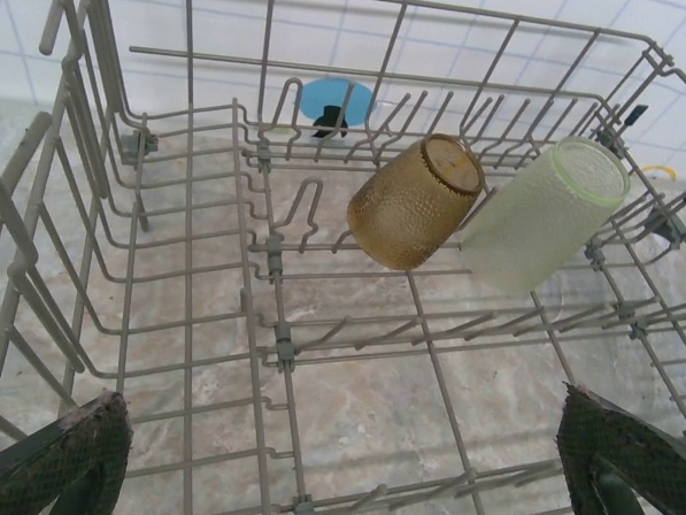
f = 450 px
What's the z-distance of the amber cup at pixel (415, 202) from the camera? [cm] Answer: 27.5
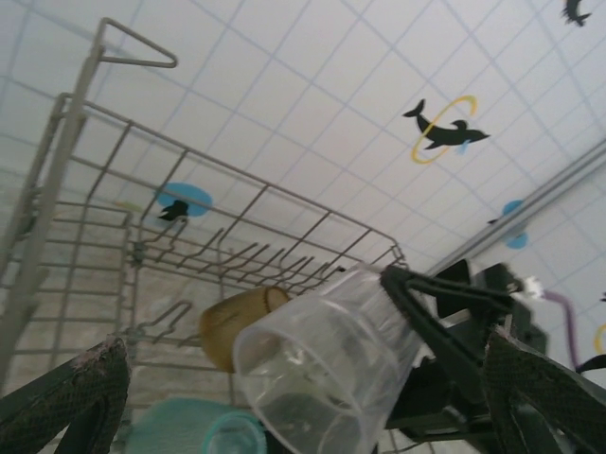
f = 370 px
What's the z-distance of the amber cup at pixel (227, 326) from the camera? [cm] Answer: 35.0
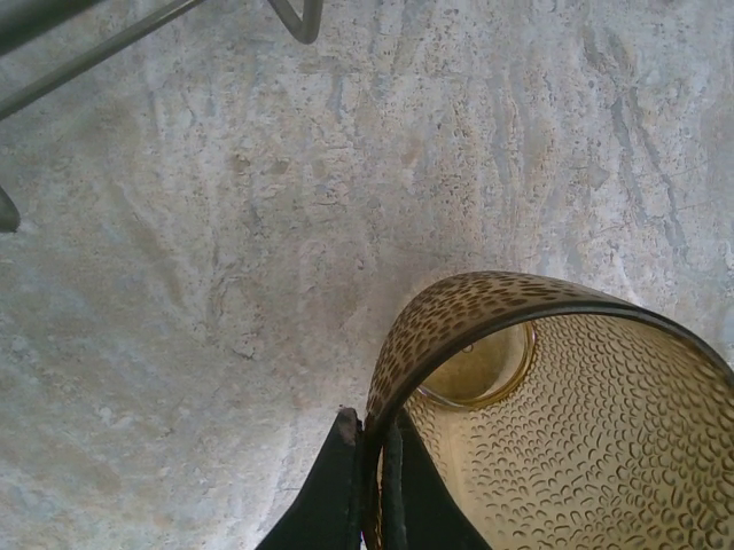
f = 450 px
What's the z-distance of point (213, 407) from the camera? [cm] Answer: 14.9
